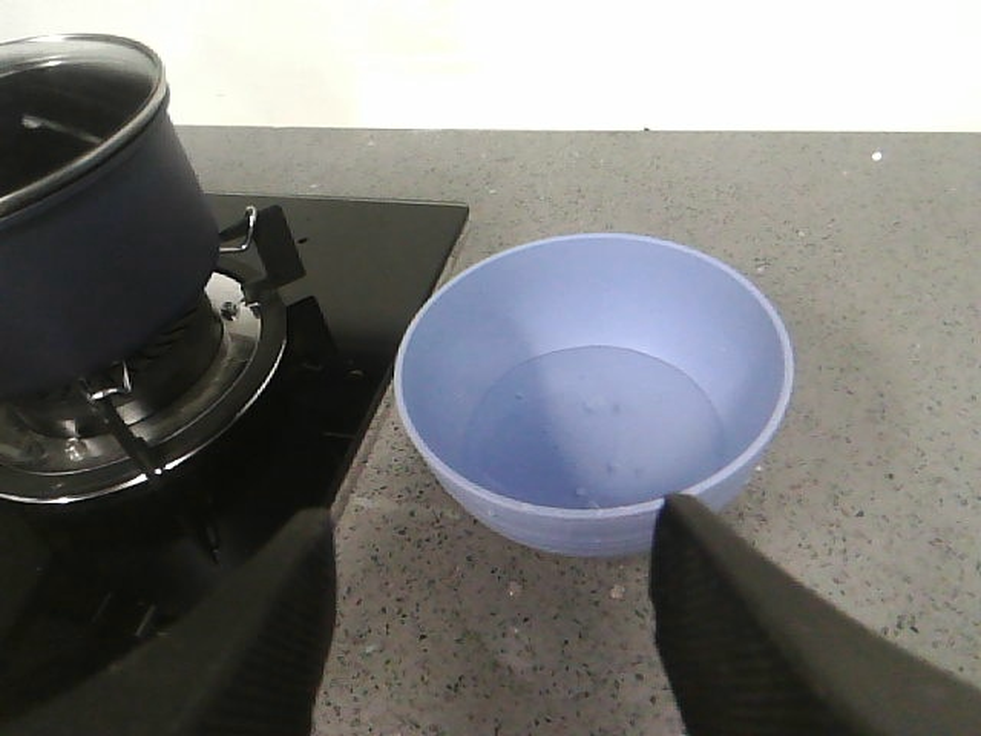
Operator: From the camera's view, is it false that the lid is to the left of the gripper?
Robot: no
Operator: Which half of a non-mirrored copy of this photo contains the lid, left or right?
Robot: left
